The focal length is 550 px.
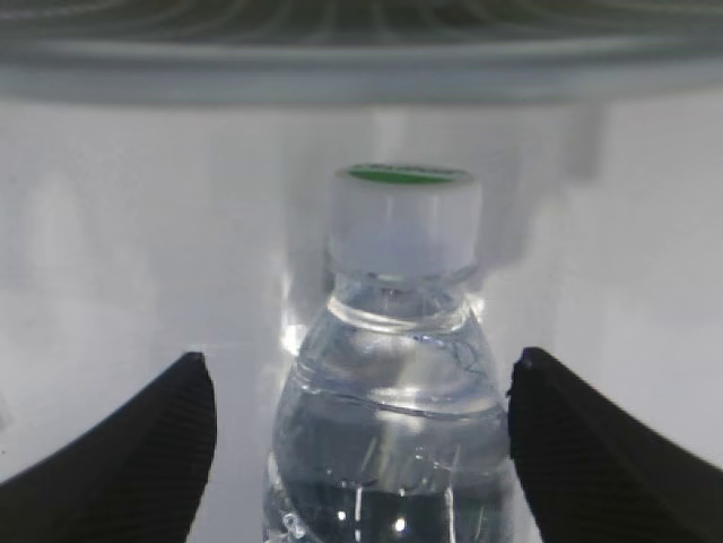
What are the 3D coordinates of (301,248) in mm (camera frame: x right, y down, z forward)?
(-17, 0, 148)

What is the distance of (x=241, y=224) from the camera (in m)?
0.145

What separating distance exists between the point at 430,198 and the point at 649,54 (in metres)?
0.062

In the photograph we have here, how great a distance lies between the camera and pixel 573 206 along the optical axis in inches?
5.71

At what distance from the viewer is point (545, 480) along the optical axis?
0.101m

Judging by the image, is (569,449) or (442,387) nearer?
(569,449)

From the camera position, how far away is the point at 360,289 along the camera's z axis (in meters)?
0.146

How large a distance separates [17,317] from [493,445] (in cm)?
13.7

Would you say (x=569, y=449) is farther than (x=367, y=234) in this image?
No

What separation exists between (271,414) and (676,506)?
0.390ft

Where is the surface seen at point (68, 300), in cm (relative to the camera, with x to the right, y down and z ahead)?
(-8.0, 1.4, 15.1)

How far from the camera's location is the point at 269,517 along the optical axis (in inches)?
6.66

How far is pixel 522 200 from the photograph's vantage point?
0.474 feet

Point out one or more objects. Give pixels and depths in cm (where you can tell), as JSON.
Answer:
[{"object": "basket wall", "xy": [362, 46], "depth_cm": 13.2}, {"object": "water bottle", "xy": [390, 430]}]

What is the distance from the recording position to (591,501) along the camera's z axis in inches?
3.25

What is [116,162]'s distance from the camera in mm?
140

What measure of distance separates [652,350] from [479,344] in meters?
0.049
